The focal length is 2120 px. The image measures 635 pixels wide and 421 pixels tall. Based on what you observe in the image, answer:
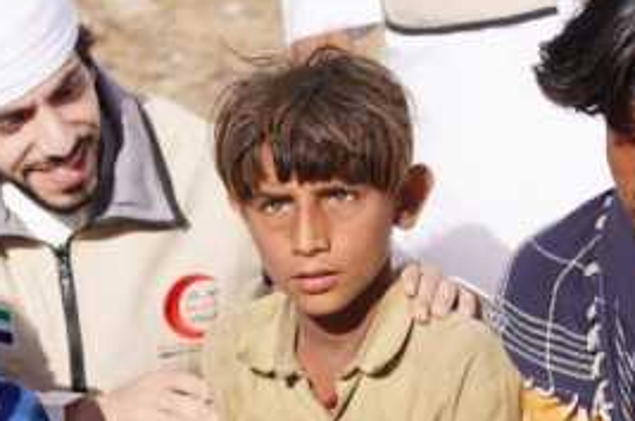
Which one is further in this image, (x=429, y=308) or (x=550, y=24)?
(x=550, y=24)

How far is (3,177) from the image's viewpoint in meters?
3.91

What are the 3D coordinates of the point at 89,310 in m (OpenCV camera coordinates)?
(-0.43, 0.19, 3.96)

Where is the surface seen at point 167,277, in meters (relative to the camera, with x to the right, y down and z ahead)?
(-0.28, 0.12, 3.97)

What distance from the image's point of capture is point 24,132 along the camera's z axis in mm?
3824

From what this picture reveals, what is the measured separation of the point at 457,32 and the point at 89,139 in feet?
2.75

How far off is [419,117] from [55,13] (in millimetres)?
815

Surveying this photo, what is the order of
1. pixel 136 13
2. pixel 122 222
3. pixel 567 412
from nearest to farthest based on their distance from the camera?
pixel 567 412
pixel 122 222
pixel 136 13

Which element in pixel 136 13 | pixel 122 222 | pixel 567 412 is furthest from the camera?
pixel 136 13

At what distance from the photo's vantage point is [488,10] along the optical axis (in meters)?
4.20

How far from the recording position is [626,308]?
3183 mm

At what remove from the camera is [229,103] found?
11.2ft

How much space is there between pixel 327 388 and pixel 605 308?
49 centimetres

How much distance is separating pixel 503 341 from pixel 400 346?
0.54 ft

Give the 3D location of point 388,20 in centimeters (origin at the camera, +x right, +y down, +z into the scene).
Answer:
(15, -39, 440)

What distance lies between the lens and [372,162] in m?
3.33

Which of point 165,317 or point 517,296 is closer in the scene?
point 517,296

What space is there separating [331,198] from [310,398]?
1.07 feet

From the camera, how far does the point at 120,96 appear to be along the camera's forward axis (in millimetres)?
3981

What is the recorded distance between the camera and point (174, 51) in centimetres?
924

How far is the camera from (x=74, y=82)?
3873 mm

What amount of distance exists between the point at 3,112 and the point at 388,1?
93 centimetres

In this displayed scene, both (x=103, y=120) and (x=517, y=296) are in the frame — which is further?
(x=103, y=120)
